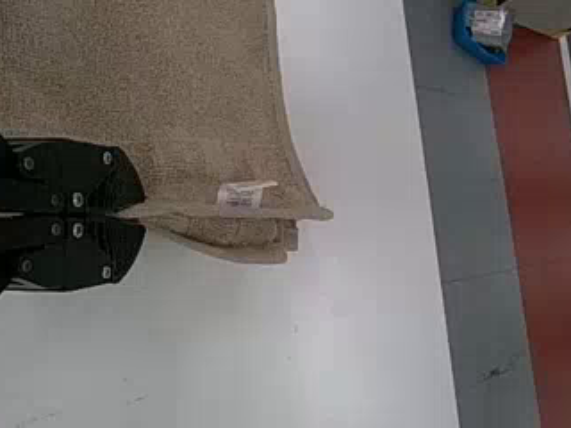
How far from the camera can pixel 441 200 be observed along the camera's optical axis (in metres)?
1.631

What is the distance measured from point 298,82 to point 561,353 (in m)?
2.318

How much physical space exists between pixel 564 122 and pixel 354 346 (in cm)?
270.6

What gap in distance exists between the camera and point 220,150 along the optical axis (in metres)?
0.254

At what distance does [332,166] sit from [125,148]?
159mm

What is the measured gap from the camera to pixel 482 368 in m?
1.630

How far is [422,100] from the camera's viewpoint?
1643 mm

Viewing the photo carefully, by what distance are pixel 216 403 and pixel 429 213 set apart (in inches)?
9.64

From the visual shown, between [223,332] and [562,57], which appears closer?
[223,332]

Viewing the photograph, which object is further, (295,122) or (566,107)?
(566,107)

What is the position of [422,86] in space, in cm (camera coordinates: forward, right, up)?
(165.5, 57.9, 54.3)

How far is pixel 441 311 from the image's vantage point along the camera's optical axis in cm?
35.3

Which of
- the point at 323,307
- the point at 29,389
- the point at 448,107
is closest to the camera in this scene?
the point at 29,389

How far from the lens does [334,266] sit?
0.982 feet

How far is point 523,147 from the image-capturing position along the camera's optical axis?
6.739 feet

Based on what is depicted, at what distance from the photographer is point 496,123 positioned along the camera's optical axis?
1948 mm

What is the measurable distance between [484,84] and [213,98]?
2.044 metres

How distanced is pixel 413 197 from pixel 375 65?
4.93 inches

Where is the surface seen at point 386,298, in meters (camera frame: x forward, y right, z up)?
(0.321, 0.083, -0.070)

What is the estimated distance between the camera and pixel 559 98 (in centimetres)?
236.1

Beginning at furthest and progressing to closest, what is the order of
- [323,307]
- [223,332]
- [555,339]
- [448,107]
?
[555,339] > [448,107] > [323,307] > [223,332]

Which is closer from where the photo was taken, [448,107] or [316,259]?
[316,259]

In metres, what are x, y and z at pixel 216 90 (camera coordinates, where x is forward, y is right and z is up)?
(0.260, -0.047, 0.084)
